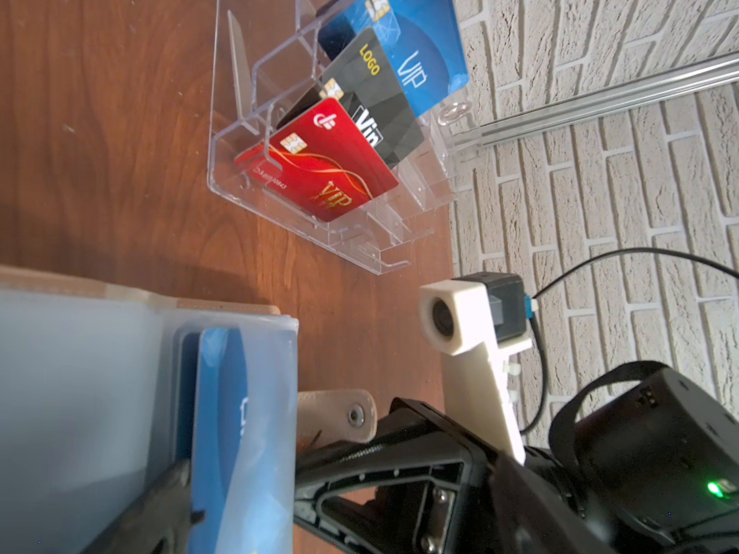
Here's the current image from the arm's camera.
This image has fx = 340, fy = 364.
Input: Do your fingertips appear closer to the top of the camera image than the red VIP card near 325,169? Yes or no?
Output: No.
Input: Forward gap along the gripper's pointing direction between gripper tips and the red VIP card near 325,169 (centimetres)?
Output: Still 12.1 centimetres.
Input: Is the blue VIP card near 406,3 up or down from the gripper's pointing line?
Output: Move up.
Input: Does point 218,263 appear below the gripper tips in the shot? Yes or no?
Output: No.
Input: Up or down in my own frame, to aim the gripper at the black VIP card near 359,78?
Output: Move the gripper up.
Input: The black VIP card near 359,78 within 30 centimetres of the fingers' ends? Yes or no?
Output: Yes
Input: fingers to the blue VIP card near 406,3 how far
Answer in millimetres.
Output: approx 178 millimetres
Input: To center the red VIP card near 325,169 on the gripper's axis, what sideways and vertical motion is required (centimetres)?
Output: It's 1.1 centimetres left and 5.3 centimetres up.
